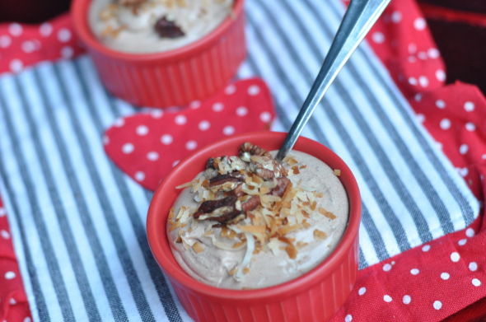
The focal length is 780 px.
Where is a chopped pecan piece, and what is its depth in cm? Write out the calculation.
Location: (219, 209)
Edge pixels: (193, 214), (240, 206)
Size in pixels = √((240 - 193)² + (214 - 206)²) = 48 px
Actual size ≈ 1.9 cm
Distance = focal length × actual size / size in pixels = 780 × 1.9 / 48 = 30.9 cm
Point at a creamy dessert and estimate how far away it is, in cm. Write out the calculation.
Location: (258, 218)
Edge pixels: (169, 241), (345, 195)
Size in pixels = √((345 - 169)² + (241 - 195)²) = 182 px
Actual size ≈ 7.4 cm
Distance = focal length × actual size / size in pixels = 780 × 7.4 / 182 = 31.7 cm
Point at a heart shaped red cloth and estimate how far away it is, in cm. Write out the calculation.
Location: (186, 129)
Edge pixels: (112, 159), (270, 96)
Size in pixels = √((270 - 112)² + (159 - 96)²) = 170 px
Actual size ≈ 9.1 cm
Distance = focal length × actual size / size in pixels = 780 × 9.1 / 170 = 41.8 cm
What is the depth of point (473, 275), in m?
0.335
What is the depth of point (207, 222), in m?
0.318
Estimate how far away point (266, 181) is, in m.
0.322
